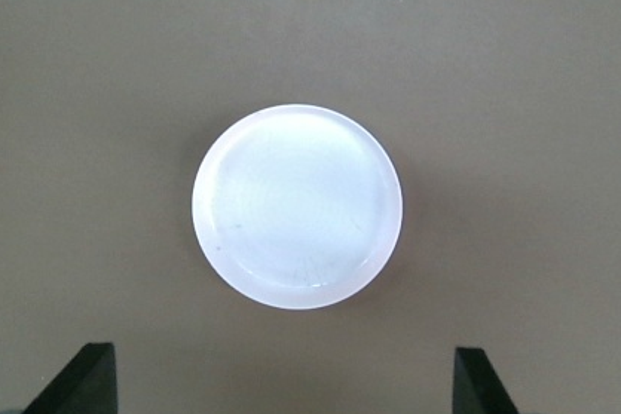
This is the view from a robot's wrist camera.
(1) how far in front of the tool tip is the small white plate seen at (296, 195), along the approach
Use m.
Solution: 0.36 m
